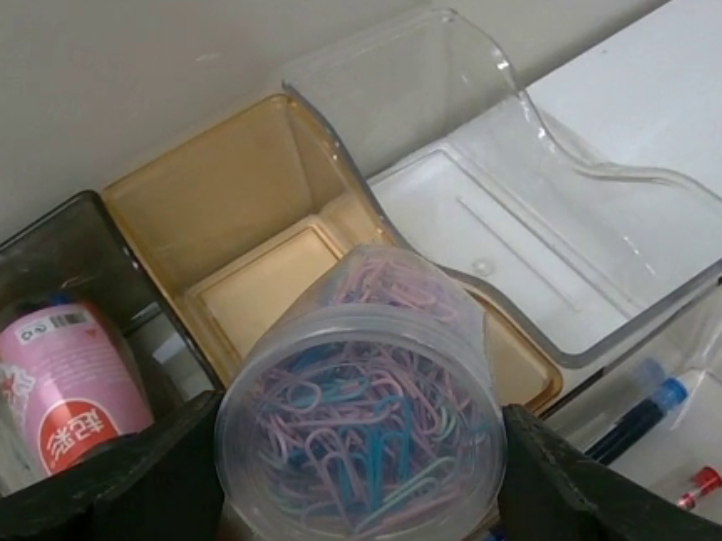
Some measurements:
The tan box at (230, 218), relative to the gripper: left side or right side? left
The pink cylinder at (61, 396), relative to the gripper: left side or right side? left
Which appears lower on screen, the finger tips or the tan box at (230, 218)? the finger tips
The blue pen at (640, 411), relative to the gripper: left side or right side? right
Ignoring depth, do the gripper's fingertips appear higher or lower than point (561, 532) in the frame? higher
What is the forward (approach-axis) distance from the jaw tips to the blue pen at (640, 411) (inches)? 1.8
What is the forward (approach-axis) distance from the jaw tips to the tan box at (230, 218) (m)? 0.133
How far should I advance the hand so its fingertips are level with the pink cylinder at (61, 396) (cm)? 4.2
